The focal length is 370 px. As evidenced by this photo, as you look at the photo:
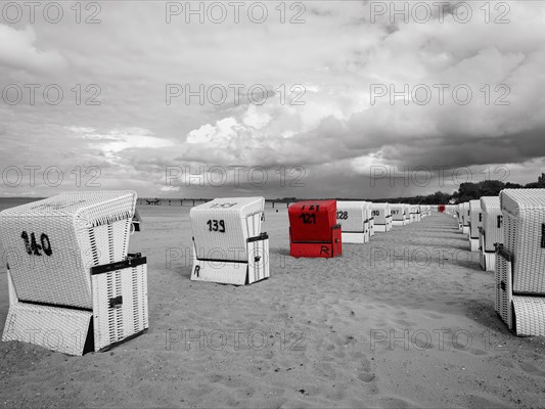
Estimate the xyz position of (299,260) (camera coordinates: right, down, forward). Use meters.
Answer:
(0.86, 1.82, 12.17)

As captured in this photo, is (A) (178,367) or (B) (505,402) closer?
(B) (505,402)

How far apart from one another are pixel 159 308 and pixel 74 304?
79.5 inches

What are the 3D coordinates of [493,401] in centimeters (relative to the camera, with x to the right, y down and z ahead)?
(207, 185, 354)

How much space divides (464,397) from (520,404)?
1.53 feet

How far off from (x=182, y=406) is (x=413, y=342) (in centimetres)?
307

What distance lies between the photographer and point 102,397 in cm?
369

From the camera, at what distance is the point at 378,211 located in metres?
24.2

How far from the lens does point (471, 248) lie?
14238mm

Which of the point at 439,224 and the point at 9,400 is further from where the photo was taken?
the point at 439,224

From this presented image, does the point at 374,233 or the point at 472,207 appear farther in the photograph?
the point at 374,233

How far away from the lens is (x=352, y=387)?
384 cm

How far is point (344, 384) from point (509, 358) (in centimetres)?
207

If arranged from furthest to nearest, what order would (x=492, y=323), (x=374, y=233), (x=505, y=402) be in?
(x=374, y=233), (x=492, y=323), (x=505, y=402)

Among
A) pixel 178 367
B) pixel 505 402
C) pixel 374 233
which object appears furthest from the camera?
pixel 374 233

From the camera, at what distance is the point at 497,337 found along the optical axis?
196 inches

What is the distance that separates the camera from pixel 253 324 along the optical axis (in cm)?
575

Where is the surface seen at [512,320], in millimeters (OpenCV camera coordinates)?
(3251, 1573, 5117)

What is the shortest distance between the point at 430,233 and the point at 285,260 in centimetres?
1387

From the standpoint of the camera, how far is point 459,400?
3.57 metres

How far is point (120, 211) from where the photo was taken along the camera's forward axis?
16.3 feet

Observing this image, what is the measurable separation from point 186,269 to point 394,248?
8569 millimetres

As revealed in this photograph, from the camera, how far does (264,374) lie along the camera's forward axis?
13.5ft
